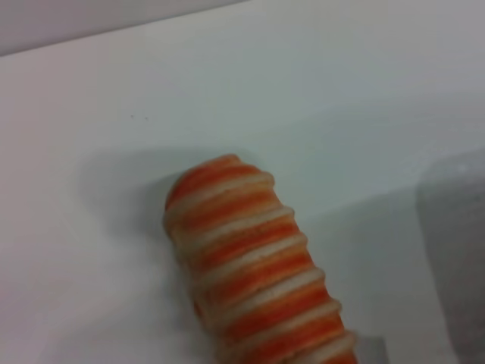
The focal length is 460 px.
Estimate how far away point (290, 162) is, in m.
0.28
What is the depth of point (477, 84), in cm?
31.4
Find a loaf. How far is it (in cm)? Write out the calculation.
Pixel: (250, 265)
Opposite edges: (193, 304), (307, 250)
Apparent size = sqrt((307 - 193)**2 + (304 - 250)**2) = 126 px
Real size ~ 6.1 cm
Depth = focal length * real size / apparent size = 460 * 6.1 / 126 = 22.3 cm
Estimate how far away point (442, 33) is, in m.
0.33
